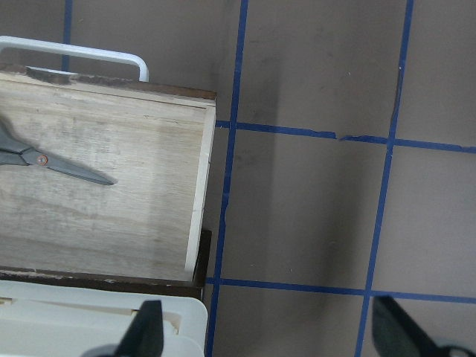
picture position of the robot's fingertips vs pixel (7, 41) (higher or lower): lower
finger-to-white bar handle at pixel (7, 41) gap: 369 millimeters
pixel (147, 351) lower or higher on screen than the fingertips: lower
